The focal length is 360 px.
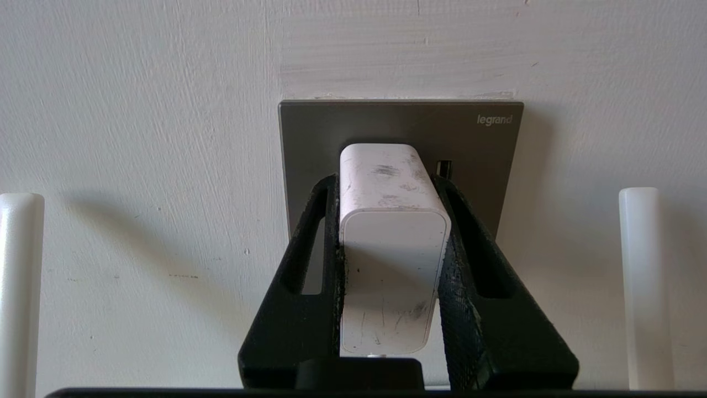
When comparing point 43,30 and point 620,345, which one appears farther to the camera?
point 620,345

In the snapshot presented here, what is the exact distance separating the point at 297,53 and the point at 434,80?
0.173 ft

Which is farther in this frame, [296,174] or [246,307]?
[246,307]

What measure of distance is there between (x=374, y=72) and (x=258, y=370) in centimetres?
11.1

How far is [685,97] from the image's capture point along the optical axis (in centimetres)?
14.4

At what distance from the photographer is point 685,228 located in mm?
168

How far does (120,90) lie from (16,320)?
9.5 centimetres

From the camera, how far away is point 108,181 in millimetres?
149

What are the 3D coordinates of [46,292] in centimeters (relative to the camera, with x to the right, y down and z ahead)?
(-14.4, 4.3, 17.0)

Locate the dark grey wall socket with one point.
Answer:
[398,127]

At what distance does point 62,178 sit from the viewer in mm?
147

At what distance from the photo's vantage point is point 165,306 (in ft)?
0.587

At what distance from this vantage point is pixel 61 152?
0.142m

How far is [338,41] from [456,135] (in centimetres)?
5.6

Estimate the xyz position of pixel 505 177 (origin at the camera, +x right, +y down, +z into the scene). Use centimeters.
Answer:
(6.2, -1.0, 14.4)

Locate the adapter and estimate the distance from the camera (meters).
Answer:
(394,244), 0.096 meters

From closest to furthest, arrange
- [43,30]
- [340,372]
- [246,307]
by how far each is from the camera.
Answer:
[340,372], [43,30], [246,307]

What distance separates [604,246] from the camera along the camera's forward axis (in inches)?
6.78

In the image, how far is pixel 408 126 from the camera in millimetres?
134
